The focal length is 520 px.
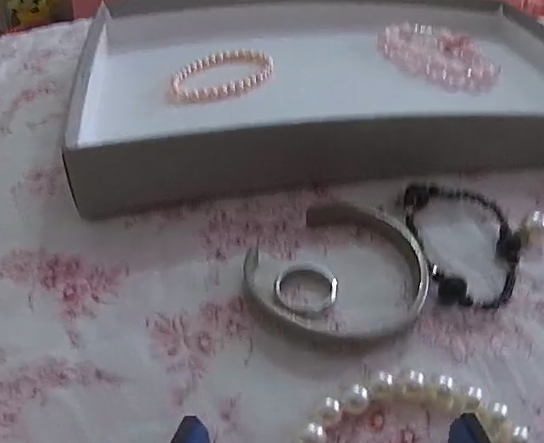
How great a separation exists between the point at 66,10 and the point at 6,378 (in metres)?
2.034

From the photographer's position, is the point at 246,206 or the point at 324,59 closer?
the point at 246,206

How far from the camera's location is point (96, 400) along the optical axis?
14.7cm

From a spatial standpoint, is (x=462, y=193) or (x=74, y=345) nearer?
(x=74, y=345)

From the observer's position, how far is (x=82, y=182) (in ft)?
0.643

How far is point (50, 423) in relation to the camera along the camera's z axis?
0.460ft

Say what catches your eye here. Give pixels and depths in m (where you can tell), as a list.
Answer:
- pink bead bracelet (220, 74)
- black bead bracelet (459, 247)
- wide silver cuff (335, 333): 0.159 m
- grey tray (335, 154): 0.214 m
- ring (307, 288)

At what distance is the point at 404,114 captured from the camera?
0.207 metres

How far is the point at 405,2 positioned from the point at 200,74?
18.5 cm

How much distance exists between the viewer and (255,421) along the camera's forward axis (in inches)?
5.62

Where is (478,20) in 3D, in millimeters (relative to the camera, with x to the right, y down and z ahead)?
(168, -176, 395)

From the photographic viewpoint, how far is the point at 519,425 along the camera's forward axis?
137 millimetres

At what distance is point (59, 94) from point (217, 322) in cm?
21.0

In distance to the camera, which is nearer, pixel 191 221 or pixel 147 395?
pixel 147 395

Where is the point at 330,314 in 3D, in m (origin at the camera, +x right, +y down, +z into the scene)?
(0.020, 0.031, 0.173)

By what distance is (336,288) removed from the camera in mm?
178

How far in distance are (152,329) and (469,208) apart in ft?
0.466

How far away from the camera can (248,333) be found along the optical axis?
0.546 ft
